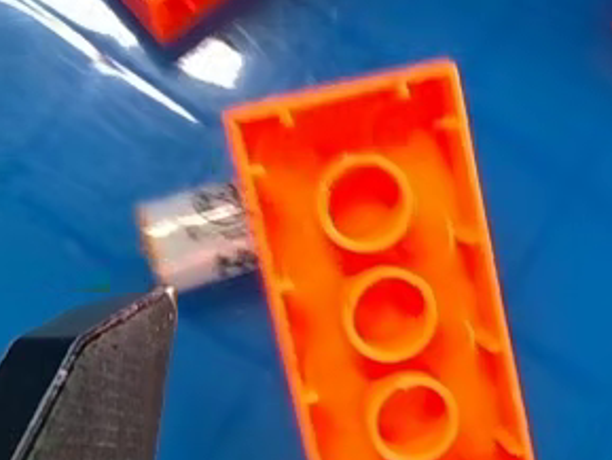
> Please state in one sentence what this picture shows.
The picture shows an upturned orange toy brick on a glossy blue surface, with a shiny whitish object partly hidden beside it and a dark gripper tip nearby.
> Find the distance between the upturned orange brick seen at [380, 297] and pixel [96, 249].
The actual distance between the upturned orange brick seen at [380, 297] and pixel [96, 249] is close to 4.8 centimetres.
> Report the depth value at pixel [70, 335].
From where the picture was taken, pixel [70, 335] is about 7.7 centimetres away.
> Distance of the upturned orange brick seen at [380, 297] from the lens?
From the lens, the upturned orange brick seen at [380, 297] is about 12.3 centimetres away.
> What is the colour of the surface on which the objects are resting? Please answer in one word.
Blue
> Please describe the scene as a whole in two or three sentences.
An orange plastic toy brick lies with its hollow underside facing up, showing a row of round tubes, on a shiny blue surface with bright reflections. A pale, shiny object with dark markings protrudes from the brick's left side, and the corner of a red object is visible at the top edge. A dark, pointed gripper tip enters from the lower left.
